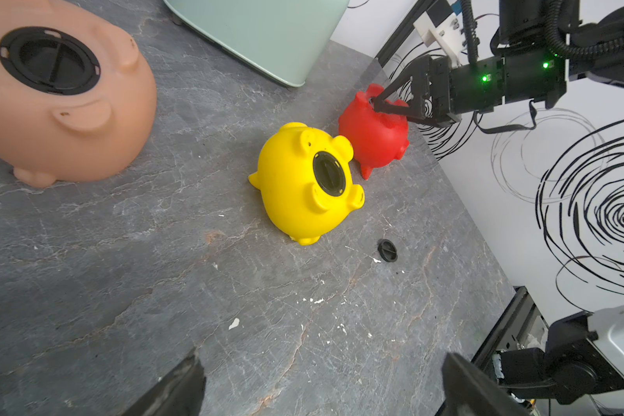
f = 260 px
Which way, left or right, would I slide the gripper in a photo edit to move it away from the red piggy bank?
Left.

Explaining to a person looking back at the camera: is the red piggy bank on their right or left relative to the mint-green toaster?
Left.

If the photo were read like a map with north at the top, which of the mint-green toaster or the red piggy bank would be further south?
The red piggy bank.

